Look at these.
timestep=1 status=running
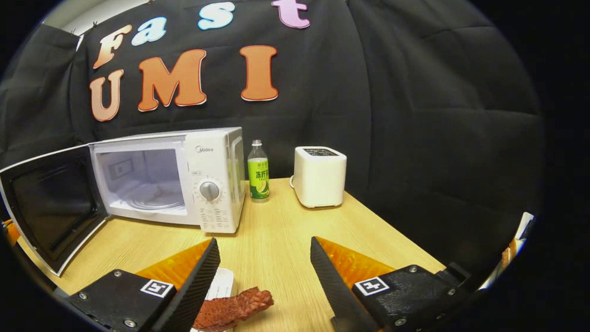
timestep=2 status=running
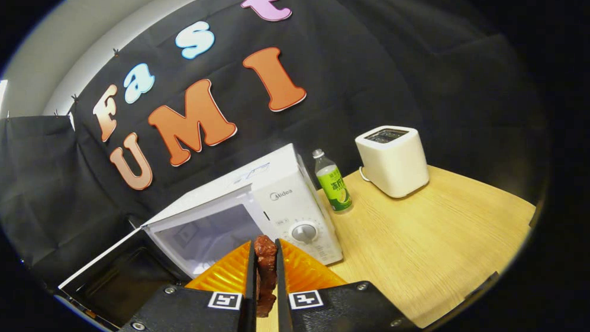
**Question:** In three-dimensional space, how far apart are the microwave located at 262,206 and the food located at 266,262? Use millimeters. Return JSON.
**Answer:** {"answer_mm": 186}

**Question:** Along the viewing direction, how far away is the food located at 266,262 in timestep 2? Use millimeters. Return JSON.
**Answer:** {"answer_mm": 107}

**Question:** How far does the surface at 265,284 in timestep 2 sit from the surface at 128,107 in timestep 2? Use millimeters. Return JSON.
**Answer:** {"answer_mm": 1039}

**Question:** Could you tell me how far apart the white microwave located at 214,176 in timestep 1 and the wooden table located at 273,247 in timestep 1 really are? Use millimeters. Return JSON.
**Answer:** {"answer_mm": 206}

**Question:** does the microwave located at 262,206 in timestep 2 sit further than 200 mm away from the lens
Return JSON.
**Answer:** {"answer": true}

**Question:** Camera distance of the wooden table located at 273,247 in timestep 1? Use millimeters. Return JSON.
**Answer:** {"answer_mm": 359}

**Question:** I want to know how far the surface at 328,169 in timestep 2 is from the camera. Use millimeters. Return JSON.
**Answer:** {"answer_mm": 501}

